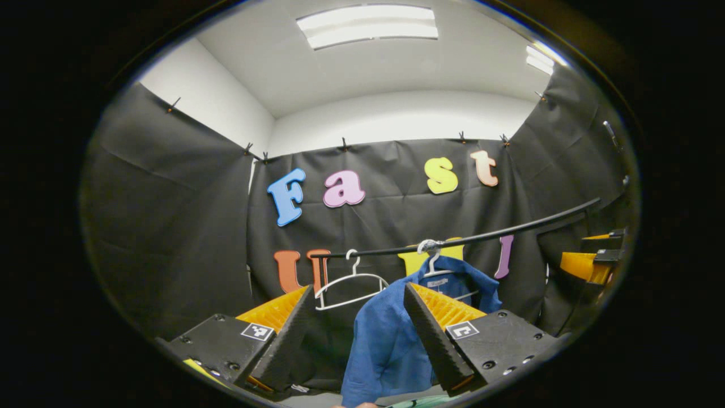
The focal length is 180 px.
Query: Along the viewing direction, how far away is the spot at pixel [443, 322]? I need it in inches. Round it. Answer in JSON.
Result: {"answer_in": 3}
Query: From the spot at pixel [295, 204], how far is the spot at pixel [268, 112]? I need it in inches. Round it. Answer in JSON.
Result: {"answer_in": 82}
Query: Out of the spot at pixel [229, 256] and the spot at pixel [331, 111], which is closer in? Answer in JSON.
Result: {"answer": "spot at pixel [229, 256]"}
Query: How do the spot at pixel [268, 112] and the spot at pixel [285, 168] compare, which is closer to the camera? Answer in JSON.
Result: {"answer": "spot at pixel [285, 168]"}
Query: Could you work out the distance between the spot at pixel [285, 168] and the spot at pixel [229, 256]? I need it in inches. Round it. Answer in JSON.
Result: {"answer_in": 26}
Query: Give me the depth of the spot at pixel [432, 190]. I need it in inches. Round it. Answer in JSON.
Result: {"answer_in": 34}
Query: What's the camera depth reading for the spot at pixel [295, 204]? I need it in inches. Round it. Answer in JSON.
Result: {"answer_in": 36}
